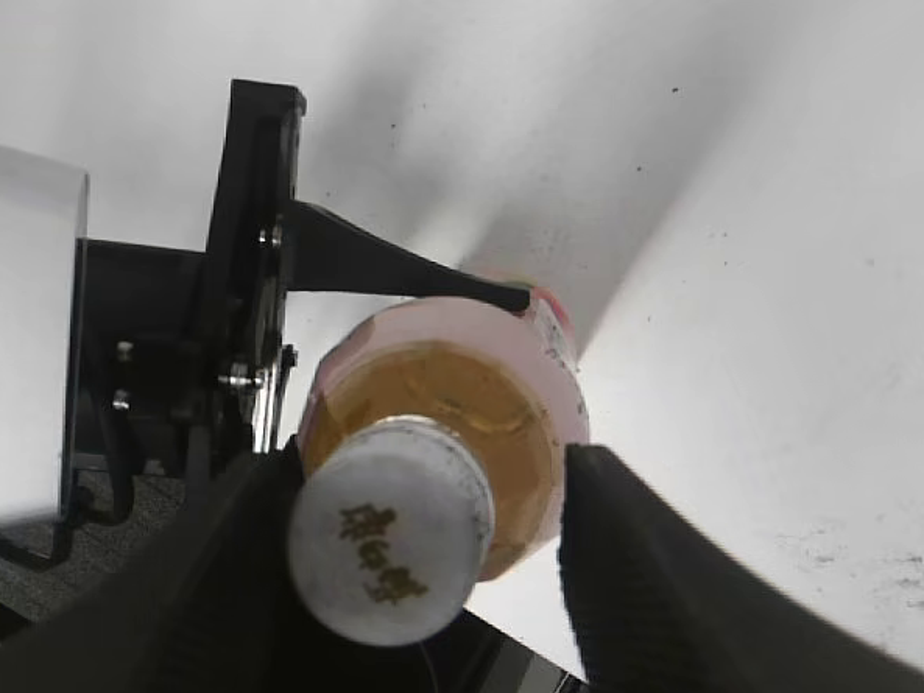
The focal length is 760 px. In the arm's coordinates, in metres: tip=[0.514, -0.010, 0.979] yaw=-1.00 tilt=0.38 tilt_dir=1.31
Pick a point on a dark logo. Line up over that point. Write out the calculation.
Dark logo: pixel (393, 584)
Spot straight below the gripper: (422, 505)
Error right in the picture ≈ 0.000 m
Error up in the picture ≈ -0.006 m
Picture right, in the arm's axes = (cos(yaw), sin(yaw)) = (cos(-1.00), sin(-1.00)) = (0.540, -0.841)
Picture up, in the arm's axes = (-sin(yaw), cos(yaw)) = (0.841, 0.540)
Move = error right × picture right + error up × picture up = 0.000 × (0.540, -0.841) + (-0.006) × (0.841, 0.540) = (-0.005, -0.003) m
New position = tip + move = (0.514, -0.010) + (-0.005, -0.003) = (0.509, -0.013) m
Length of the move = √((-0.005)² + (-0.003)²) = 0.006 m
Lined up before moving (within 0.02 m)? 0.006 < 0.02, so yes
